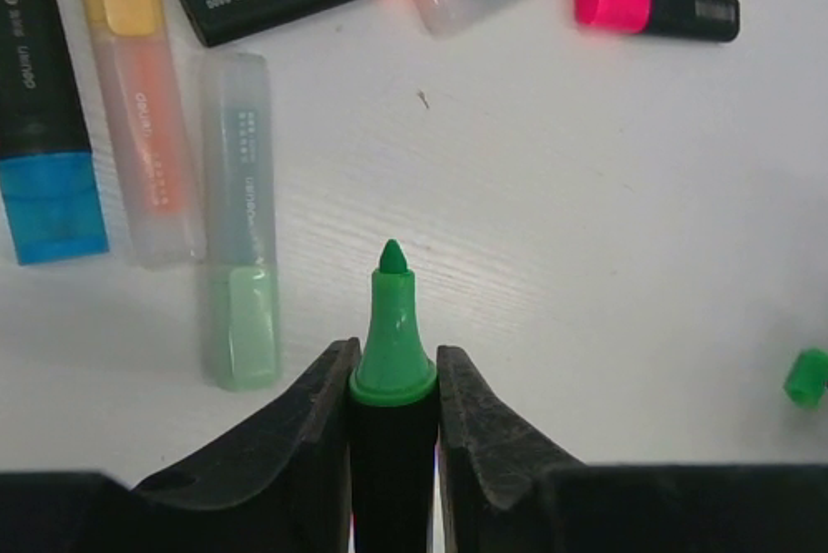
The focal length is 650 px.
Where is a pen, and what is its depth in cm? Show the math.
Pixel: (395, 376)
Endpoints: (350, 456), (433, 459)
Apparent span = sqrt((433 - 350)**2 + (459 - 456)**2) = 83 px
True span ~ 1.6 cm
Depth = focal length * true span / apparent span = 650 * 1.6 / 83 = 12.5 cm
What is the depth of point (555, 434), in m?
0.31
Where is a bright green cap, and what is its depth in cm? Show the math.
Pixel: (812, 371)
Endpoints: (796, 404), (823, 351)
Apparent span = sqrt((823 - 796)**2 + (404 - 351)**2) = 59 px
True span ~ 3.7 cm
Depth = focal length * true span / apparent span = 650 * 3.7 / 59 = 40.8 cm
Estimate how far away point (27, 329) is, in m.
0.20
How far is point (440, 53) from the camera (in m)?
0.27
